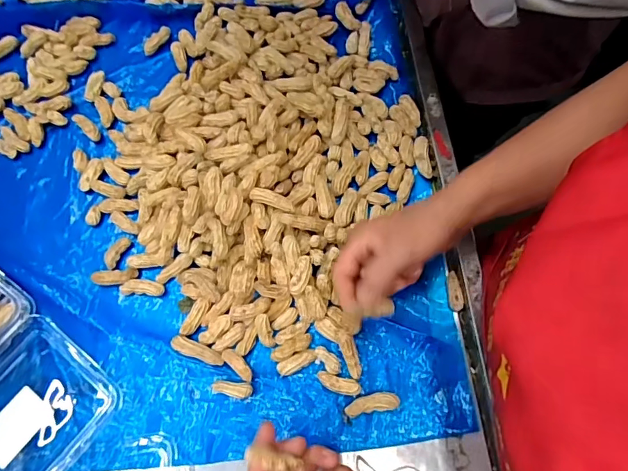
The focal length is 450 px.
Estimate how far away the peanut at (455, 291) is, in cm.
44.6
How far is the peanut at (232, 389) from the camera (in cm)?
41.8
